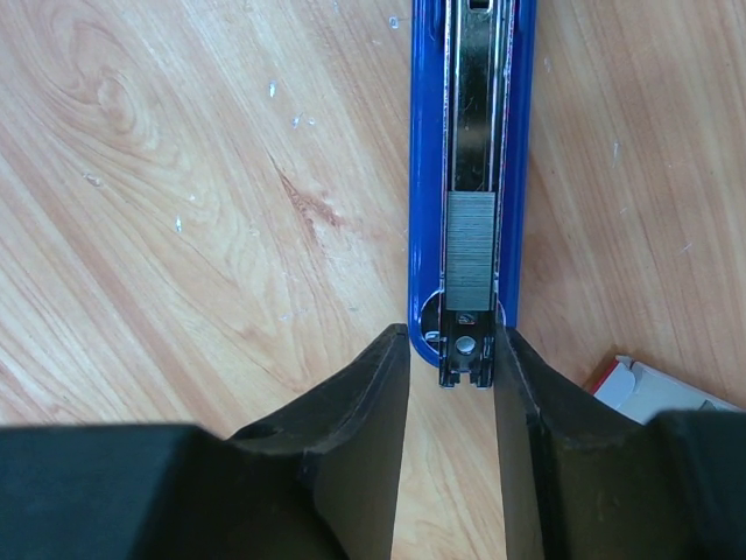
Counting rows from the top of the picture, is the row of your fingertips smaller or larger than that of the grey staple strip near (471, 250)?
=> Larger.
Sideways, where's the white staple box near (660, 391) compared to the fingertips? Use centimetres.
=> Right 8.2 centimetres.
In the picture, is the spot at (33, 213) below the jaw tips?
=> No.
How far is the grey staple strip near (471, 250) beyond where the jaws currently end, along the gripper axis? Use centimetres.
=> 1.0 centimetres.
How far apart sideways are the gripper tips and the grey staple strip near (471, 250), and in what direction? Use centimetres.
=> Right 1.2 centimetres.
